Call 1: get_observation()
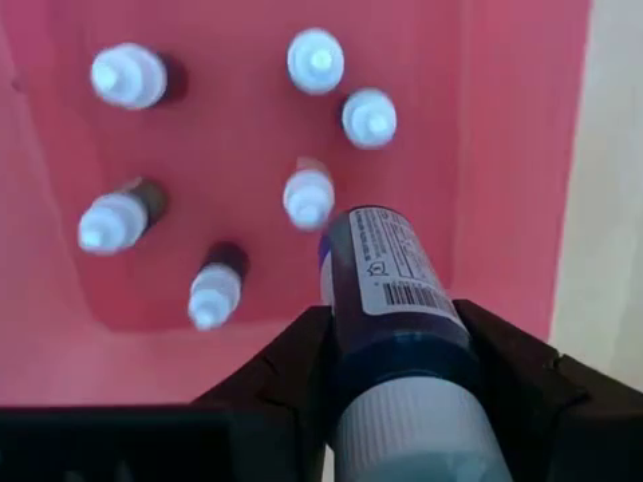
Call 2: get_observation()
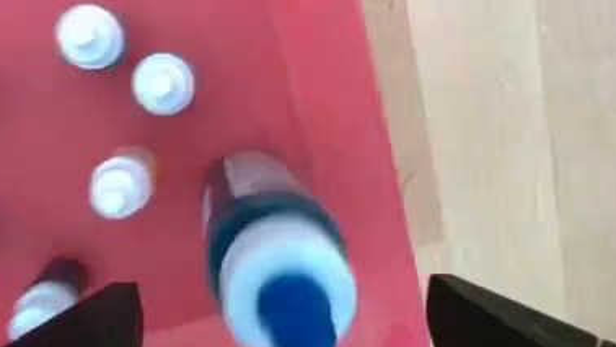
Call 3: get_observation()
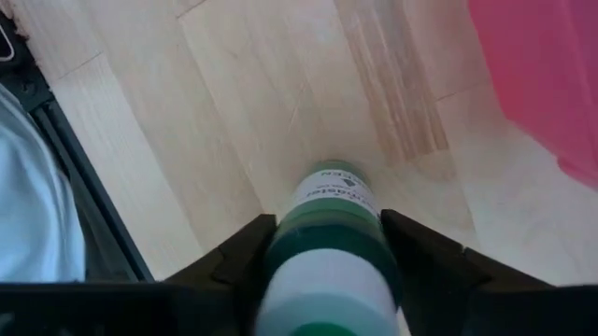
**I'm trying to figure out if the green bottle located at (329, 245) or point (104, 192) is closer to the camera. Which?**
The green bottle located at (329, 245).

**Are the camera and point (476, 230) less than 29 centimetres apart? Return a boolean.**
True

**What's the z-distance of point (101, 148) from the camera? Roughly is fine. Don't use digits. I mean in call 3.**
Eighteen centimetres.

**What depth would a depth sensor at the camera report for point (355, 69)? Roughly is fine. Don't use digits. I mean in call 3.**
Thirteen centimetres.

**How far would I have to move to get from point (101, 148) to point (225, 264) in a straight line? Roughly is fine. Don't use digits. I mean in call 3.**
Sixteen centimetres.

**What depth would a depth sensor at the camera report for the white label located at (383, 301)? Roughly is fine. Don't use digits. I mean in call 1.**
Eight centimetres.

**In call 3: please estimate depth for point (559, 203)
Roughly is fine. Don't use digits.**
Thirteen centimetres.

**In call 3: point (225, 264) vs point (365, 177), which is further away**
Point (365, 177).

